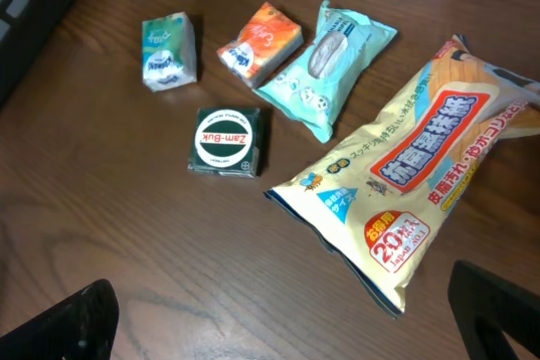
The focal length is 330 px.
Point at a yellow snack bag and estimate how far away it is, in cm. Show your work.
Pixel: (374, 196)
Endpoints: (336, 250), (519, 75)
Apparent span = √((519 − 336)² + (250 − 75)²) = 253 px
Actual span ≈ 16.9 cm
Depth = focal length × actual span / apparent span = 330 × 16.9 / 253 = 22.0 cm
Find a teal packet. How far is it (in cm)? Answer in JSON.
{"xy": [308, 91], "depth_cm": 28.5}
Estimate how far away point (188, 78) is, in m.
0.340
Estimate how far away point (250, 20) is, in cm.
32.4
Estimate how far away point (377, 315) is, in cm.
26.5
